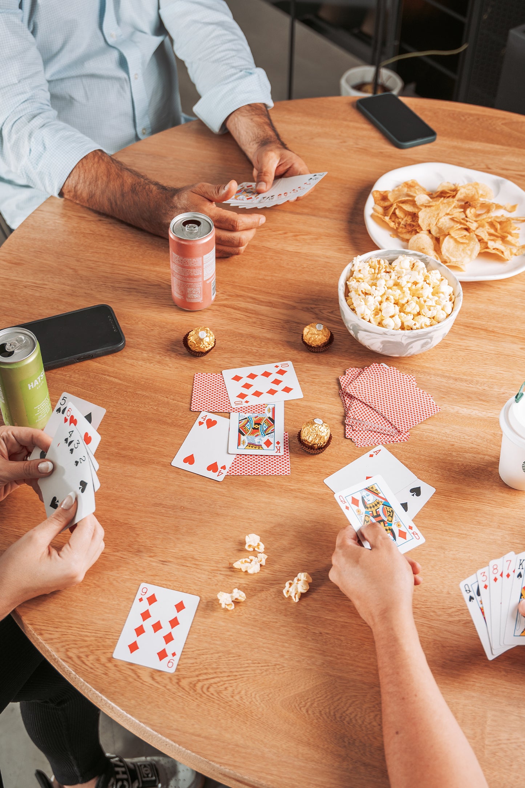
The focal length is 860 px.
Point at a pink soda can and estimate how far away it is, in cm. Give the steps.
Pixel: (192, 261)
Endpoints: (191, 213), (194, 310)
Apparent size = √((194 - 191)² + (310 - 213)²) = 97 px
Physical size ≈ 12.4 cm
Depth = focal length × physical size / apparent size = 860 × 12.4 / 97 = 109.9 cm
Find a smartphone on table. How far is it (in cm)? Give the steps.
Pixel: (77, 336)
Endpoints: (39, 342), (121, 329)
Apparent size = √((121 - 39)² + (342 - 329)²) = 83 px
Physical size ≈ 10.9 cm
Depth = focal length × physical size / apparent size = 860 × 10.9 / 83 = 112.9 cm
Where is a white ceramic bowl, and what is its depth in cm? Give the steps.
Pixel: (398, 336)
Endpoints: (348, 328), (461, 294)
Apparent size = √((461 - 348)² + (328 - 294)²) = 118 px
Physical size ≈ 14.7 cm
Depth = focal length × physical size / apparent size = 860 × 14.7 / 118 = 107.1 cm
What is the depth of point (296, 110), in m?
1.511
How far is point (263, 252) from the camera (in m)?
1.256
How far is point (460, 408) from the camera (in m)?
1.065
